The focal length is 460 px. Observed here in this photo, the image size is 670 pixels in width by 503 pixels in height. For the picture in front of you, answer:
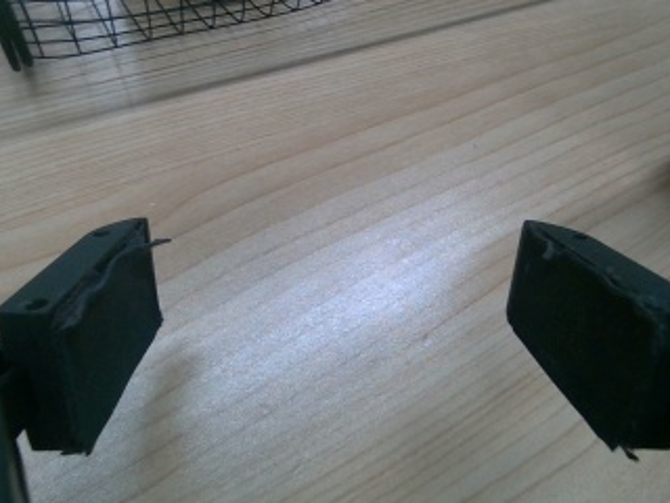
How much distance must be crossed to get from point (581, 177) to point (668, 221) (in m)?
0.034

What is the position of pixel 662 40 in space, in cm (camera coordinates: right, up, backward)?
(17.1, 11.0, -24.7)

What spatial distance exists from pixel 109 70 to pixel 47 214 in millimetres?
70

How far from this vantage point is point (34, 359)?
0.210ft

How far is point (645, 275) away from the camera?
0.079 meters

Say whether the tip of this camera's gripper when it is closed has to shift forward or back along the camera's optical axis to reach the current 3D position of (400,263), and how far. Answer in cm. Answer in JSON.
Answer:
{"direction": "forward", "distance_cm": 3.4}

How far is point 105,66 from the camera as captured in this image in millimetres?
172

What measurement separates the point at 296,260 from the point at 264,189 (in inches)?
1.15

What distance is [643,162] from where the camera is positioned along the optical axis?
192mm

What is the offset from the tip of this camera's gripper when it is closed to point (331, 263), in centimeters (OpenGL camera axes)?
(-0.4, -0.2, -3.0)

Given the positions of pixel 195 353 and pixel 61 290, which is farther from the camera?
pixel 195 353

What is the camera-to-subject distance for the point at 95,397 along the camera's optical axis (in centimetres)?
7.3

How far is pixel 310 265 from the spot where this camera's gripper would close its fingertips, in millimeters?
30

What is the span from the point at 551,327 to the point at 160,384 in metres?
0.093

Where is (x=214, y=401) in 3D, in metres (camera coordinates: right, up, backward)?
(-0.031, -0.038, -0.115)

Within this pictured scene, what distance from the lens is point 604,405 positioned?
0.080 meters

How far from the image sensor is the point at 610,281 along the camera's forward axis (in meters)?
0.078

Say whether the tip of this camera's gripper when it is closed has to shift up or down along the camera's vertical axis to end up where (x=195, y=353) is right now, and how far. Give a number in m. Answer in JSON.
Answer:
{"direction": "down", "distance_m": 0.025}

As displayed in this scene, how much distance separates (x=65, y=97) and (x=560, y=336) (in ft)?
0.571

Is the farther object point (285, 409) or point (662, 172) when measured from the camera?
point (662, 172)

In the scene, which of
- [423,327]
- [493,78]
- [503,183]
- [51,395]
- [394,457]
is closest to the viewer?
[51,395]

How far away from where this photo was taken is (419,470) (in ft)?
0.376

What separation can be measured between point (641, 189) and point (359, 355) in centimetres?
13.6

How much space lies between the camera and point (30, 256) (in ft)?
0.414

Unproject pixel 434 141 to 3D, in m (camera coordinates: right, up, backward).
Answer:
(0.038, 0.043, -0.178)

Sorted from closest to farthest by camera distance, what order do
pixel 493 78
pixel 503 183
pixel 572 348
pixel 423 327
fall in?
pixel 572 348
pixel 423 327
pixel 503 183
pixel 493 78

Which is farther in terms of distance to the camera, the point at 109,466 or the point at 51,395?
the point at 109,466
